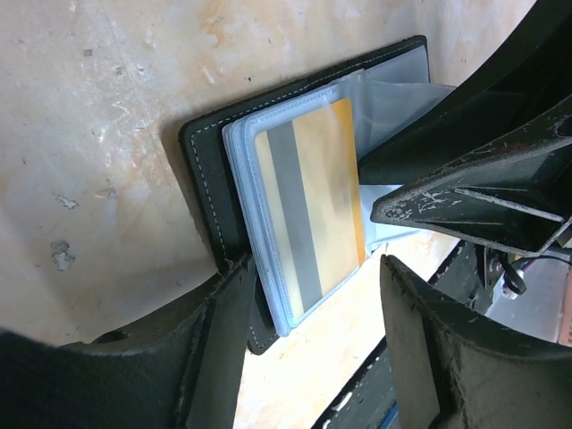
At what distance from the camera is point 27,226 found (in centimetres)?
10.5

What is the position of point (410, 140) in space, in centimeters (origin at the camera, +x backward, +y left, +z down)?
(-17.2, -5.7, -3.4)

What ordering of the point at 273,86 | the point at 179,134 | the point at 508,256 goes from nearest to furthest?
the point at 179,134 → the point at 273,86 → the point at 508,256

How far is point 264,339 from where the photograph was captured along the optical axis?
0.556ft

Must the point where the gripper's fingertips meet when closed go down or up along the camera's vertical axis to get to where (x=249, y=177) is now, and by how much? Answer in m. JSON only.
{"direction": "up", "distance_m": 0.032}

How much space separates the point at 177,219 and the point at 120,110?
39mm

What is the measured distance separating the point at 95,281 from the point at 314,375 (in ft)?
0.439

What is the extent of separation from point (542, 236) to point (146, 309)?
165 mm

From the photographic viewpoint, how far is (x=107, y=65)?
10.9 centimetres

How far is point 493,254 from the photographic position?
1.138ft

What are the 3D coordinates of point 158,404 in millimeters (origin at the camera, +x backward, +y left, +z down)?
(-63, 20, 30)

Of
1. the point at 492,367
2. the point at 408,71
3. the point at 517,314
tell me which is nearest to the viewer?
the point at 492,367

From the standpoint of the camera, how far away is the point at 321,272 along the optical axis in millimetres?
176

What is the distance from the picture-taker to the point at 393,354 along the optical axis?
120 millimetres

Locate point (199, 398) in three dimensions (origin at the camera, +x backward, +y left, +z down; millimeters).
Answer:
(-83, 18, 39)

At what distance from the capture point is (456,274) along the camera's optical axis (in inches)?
12.46

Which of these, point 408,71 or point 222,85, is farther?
point 408,71

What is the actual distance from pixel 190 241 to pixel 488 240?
12.8 cm

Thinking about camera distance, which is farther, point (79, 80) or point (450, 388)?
point (79, 80)

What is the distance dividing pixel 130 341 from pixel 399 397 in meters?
0.082

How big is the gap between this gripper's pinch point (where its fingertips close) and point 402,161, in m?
0.069

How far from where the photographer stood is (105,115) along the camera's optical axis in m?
0.112

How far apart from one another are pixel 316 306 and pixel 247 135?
89 millimetres

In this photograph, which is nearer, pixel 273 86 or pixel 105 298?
pixel 105 298

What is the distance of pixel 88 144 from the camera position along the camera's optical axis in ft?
0.362

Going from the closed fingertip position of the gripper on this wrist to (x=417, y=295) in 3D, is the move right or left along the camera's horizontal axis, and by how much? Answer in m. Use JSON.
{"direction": "right", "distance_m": 0.023}

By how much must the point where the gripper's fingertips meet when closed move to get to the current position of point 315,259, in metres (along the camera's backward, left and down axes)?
(-0.023, -0.002, 0.001)
